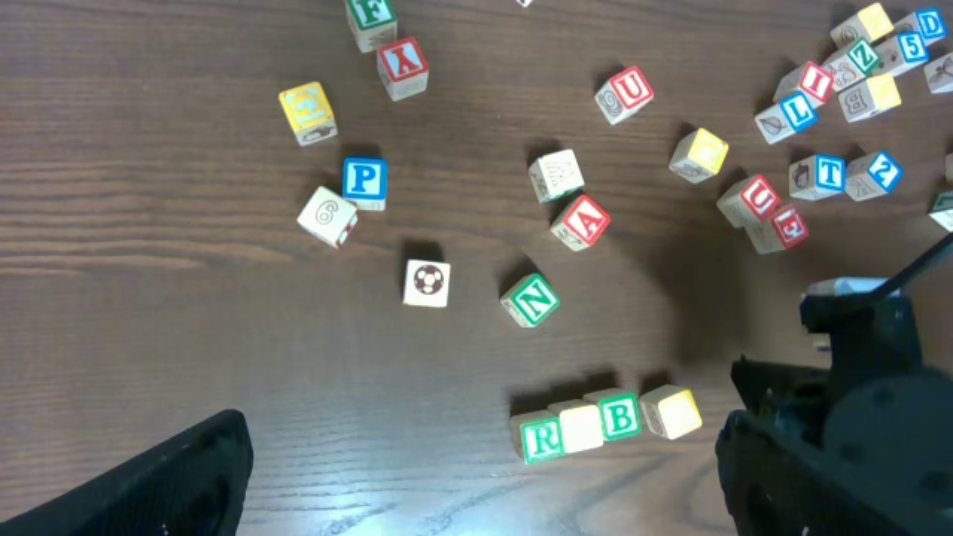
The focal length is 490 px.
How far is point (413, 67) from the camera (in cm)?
35.7
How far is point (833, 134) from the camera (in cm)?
46.1
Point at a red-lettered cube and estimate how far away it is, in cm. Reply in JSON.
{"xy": [749, 201], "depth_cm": 39.8}
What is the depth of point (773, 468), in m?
0.075
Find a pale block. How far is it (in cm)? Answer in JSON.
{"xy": [673, 417], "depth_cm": 36.0}
